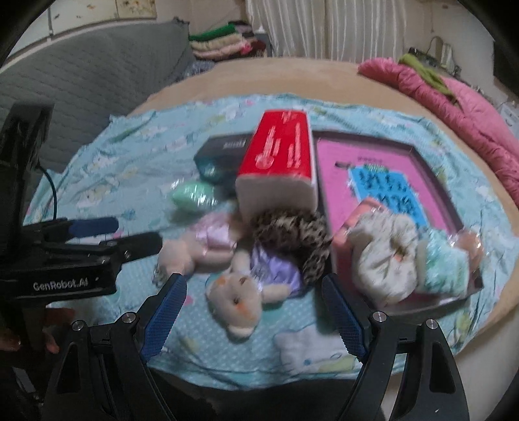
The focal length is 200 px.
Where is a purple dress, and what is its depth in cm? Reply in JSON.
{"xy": [279, 271], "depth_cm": 18.3}
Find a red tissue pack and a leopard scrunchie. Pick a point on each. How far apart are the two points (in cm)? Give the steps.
Red tissue pack: at (279, 164), depth ≈ 18.0 cm
Leopard scrunchie: at (292, 236), depth ≈ 17.6 cm
Offset in the image plane ≈ 6.7 cm
Depth offset = 18.0 − 17.6 = 0.4 cm
Straight-line distance = √(offset in the image plane² + depth offset²) = √(6.7² + 0.4²) = 6.7 cm
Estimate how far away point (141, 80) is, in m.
0.755
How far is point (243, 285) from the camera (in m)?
0.159
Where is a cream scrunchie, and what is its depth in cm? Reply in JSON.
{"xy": [385, 258], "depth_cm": 13.3}
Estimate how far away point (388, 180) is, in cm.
26.9
